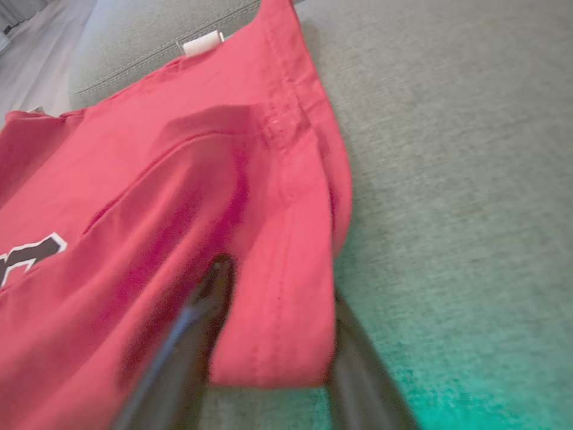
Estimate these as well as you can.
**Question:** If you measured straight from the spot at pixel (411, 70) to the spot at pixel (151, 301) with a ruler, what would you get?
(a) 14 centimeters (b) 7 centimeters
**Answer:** (a)

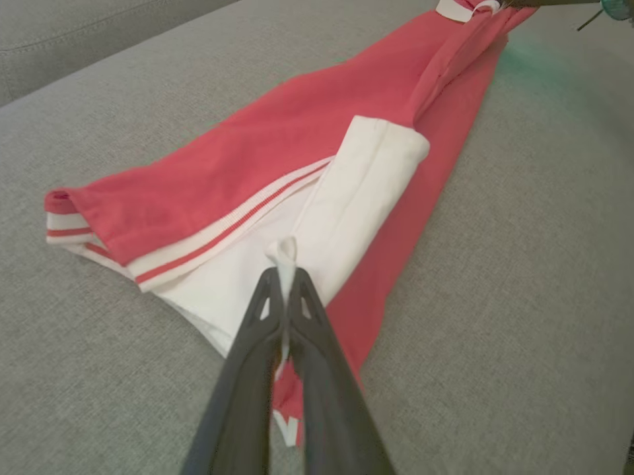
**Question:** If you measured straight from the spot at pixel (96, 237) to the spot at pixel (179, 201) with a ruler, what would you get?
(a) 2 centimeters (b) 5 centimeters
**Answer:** (b)

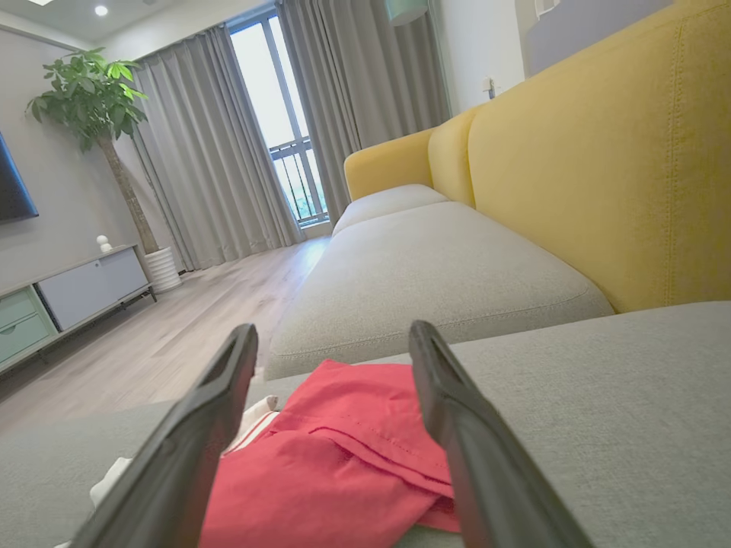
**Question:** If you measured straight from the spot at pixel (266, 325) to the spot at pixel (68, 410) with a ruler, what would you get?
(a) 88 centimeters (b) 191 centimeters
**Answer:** (a)

